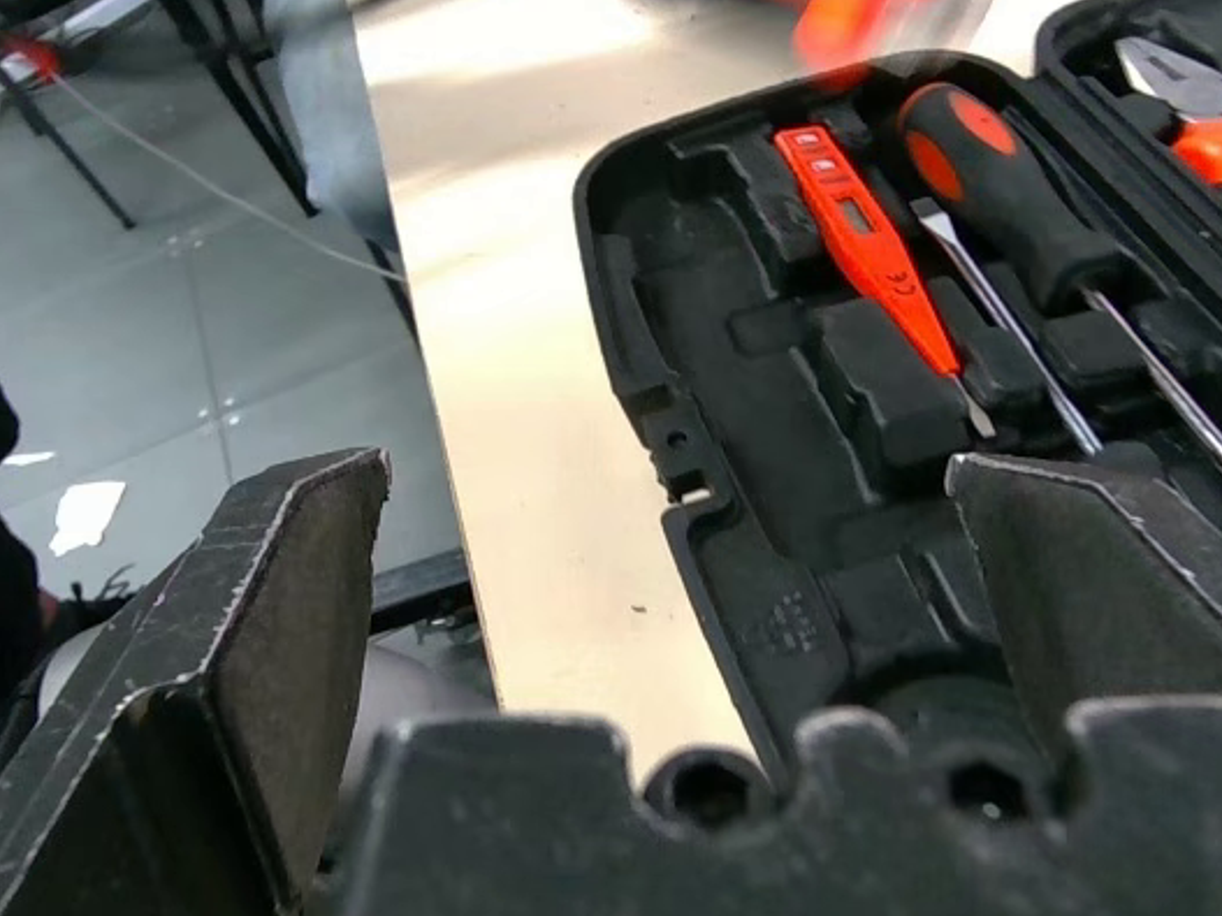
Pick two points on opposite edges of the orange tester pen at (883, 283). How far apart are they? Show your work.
True span ≈ 1.5 cm
Opposite edges: (865, 294), (914, 267)
Apparent span = √((914 - 865)² + (294 - 267)²) = 56 px
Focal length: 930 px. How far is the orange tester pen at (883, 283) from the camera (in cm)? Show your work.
Depth = focal length · true span / apparent span = 930 · 1.5 / 56 = 24.9 cm
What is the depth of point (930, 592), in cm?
19.2
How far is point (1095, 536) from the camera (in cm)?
7.5
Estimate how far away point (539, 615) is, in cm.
22.4
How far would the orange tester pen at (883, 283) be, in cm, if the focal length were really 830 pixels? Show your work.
Depth = focal length · true span / apparent span = 830 · 1.5 / 56 = 22.2 cm
